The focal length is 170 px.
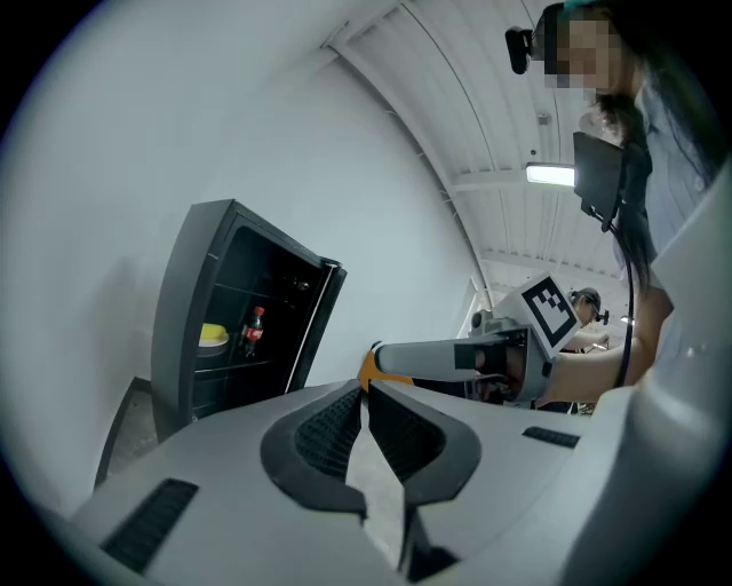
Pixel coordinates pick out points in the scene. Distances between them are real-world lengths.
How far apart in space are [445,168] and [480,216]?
1.126 m

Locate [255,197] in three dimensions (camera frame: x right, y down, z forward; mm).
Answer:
(-643, -562, 825)

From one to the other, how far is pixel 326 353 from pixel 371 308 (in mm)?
583

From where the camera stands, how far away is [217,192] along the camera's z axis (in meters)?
0.682

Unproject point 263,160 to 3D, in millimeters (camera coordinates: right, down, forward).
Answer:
(-609, -790, 782)

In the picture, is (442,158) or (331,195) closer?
(331,195)

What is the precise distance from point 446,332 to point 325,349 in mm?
2694

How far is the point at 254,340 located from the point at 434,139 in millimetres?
2392

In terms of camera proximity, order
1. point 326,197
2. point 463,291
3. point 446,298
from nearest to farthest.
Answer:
point 326,197 < point 446,298 < point 463,291

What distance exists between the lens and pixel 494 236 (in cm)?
260.3

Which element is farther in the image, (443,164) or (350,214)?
(443,164)

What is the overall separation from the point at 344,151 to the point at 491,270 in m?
4.184

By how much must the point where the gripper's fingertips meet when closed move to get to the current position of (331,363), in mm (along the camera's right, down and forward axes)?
(-331, 578, 1383)

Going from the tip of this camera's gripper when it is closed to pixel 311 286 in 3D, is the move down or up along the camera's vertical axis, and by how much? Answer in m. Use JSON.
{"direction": "up", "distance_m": 0.078}

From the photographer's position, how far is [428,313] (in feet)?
8.084

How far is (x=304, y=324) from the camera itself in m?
0.556

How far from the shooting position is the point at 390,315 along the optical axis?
1.875m

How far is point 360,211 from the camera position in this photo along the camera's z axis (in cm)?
131.7

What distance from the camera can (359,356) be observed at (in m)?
1.711

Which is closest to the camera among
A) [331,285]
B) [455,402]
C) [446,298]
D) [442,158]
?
[455,402]

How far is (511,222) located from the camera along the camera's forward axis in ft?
6.827

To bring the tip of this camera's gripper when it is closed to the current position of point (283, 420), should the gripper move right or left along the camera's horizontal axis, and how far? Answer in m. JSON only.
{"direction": "left", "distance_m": 0.041}

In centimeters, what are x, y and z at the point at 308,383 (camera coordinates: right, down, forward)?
(-51.5, 79.4, 138.3)

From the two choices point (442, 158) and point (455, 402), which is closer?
point (455, 402)

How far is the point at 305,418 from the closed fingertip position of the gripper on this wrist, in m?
0.060

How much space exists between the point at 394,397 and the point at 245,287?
60.8 centimetres

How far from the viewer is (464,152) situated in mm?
1476
